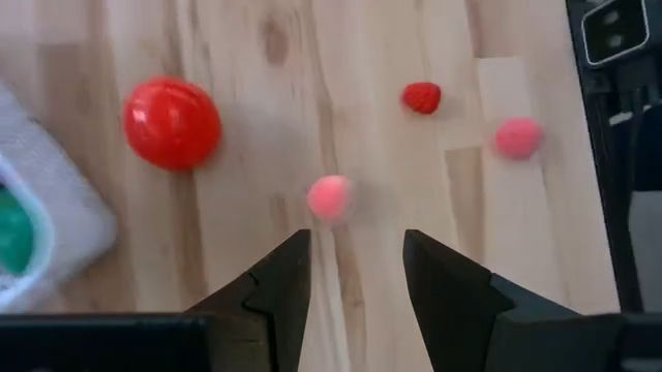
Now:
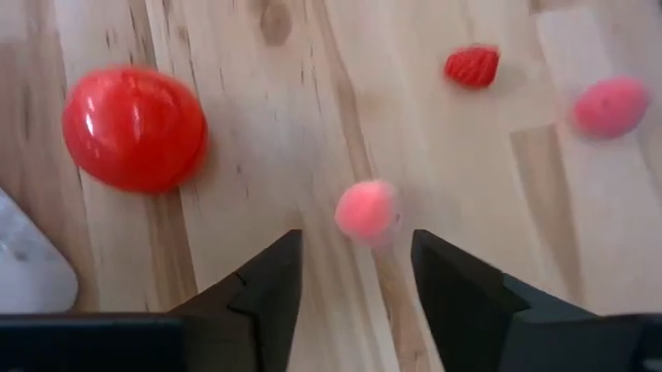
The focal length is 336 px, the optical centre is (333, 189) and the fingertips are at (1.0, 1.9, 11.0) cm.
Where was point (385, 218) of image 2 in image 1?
[344, 204]
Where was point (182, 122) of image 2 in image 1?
[204, 122]
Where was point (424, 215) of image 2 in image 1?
[374, 205]
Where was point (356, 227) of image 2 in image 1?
[321, 210]
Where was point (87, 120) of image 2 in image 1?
[141, 115]
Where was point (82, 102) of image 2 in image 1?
[137, 102]
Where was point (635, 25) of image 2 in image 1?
[551, 75]
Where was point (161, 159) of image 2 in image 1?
[188, 147]
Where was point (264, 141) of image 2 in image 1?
[260, 138]
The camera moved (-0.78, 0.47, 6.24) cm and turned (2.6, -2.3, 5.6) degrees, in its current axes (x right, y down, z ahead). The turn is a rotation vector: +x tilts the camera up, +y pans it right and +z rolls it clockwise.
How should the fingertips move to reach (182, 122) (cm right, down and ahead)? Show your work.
In image 1: (204, 122)
Lens distortion: small
Without the rotation = (204, 122) rotated by (-2.6, 2.3, -5.6) degrees = (215, 150)
Parallax in x = 215 - 182 = 33 px
Pixels from centre = 215 - 333 = -118 px
Depth = (focal length · move right - pixels from centre · move ahead) / parallax = (336 · (-0.78) - (-118) · 6.24) / 33 = (-262.08 - (-736.32)) / 33 = 474.24 / 33 = 14.4 cm
Right of the camera = (x - centre x) · depth / focal length = (182 - 333) · 14.4 / 336 = -6.5 cm
Down from the camera = (y - centre y) · depth / focal length = (122 - 189) · 14.4 / 336 = -2.9 cm
Offset = (right, down, depth) - fingertips = (-6.5, -2.9, 14.4) - (1.0, 1.9, 11.0) = (-7.5, -4.8, 3.4) cm
If I closed now, would that point be between the fingertips? no
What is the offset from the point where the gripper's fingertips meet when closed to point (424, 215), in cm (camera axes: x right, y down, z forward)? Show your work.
In image 1: (374, 205)
Lens distortion: small
Without the rotation = (374, 205) rotated by (-2.6, 2.3, -5.6) degrees = (390, 216)
Parallax in x = 390 - 424 = -34 px
Pixels from centre = 390 - 333 = 57 px
Depth = (focal length · move right - pixels from centre · move ahead) / parallax = (336 · (-0.78) - 57 · 6.24) / (-34) = (-262.08 - 355.68) / (-34) = -617.76 / (-34) = 18.2 cm
Right of the camera = (x - centre x) · depth / focal length = (424 - 333) · 18.2 / 336 = 4.9 cm
Down from the camera = (y - centre y) · depth / focal length = (215 - 189) · 18.2 / 336 = 1.4 cm
Offset = (right, down, depth) - fingertips = (4.9, 1.4, 18.2) - (1.0, 1.9, 11.0) = (3.9, -0.5, 7.2) cm
If I closed now, would that point be between the fingertips? no
